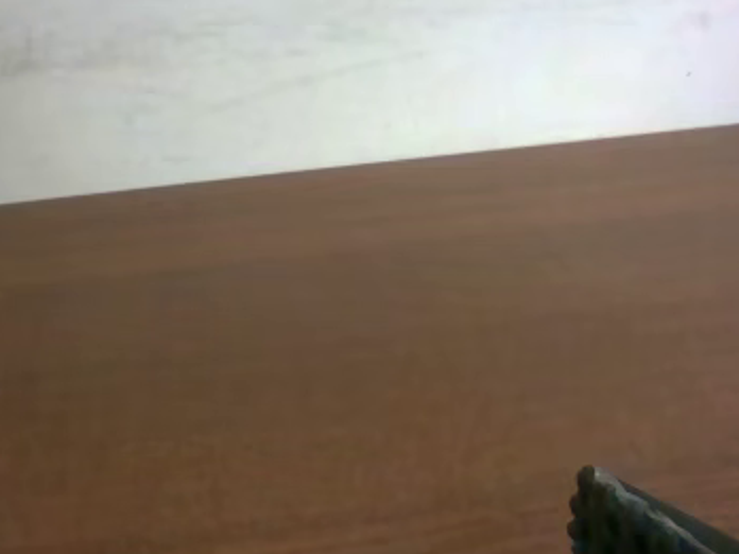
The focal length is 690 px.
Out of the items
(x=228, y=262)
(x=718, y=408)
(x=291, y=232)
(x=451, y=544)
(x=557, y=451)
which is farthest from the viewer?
(x=291, y=232)

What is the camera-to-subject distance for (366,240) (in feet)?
1.668

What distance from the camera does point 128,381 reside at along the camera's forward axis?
37.7 centimetres

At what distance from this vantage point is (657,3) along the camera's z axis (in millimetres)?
607

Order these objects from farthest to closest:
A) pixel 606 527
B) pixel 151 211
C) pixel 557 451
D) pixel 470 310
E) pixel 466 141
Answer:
pixel 466 141 > pixel 151 211 > pixel 470 310 > pixel 557 451 > pixel 606 527

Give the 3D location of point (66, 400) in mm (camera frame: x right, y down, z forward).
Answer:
(-168, 69, 362)

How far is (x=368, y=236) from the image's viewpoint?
51.4 cm

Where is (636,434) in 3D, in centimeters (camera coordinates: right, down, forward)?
(12.2, 7.4, 34.7)

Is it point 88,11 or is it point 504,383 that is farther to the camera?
point 88,11

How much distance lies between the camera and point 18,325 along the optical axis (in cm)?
42.1

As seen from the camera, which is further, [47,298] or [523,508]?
[47,298]

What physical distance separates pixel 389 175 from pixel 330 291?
0.612 feet

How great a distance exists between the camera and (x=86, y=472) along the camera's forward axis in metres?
0.317

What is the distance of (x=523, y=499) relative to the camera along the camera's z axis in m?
0.313

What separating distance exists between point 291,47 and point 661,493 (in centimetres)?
41.7

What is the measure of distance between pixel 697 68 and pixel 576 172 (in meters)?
0.152

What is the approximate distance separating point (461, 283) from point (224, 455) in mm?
201

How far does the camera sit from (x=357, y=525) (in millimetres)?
298

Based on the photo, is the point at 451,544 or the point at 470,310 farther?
the point at 470,310

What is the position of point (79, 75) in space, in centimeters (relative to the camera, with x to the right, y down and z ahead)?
(-23.8, -16.7, 53.6)

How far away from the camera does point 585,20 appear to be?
0.602 metres

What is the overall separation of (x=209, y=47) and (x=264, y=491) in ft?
1.246

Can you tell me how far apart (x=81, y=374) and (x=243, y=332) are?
98mm
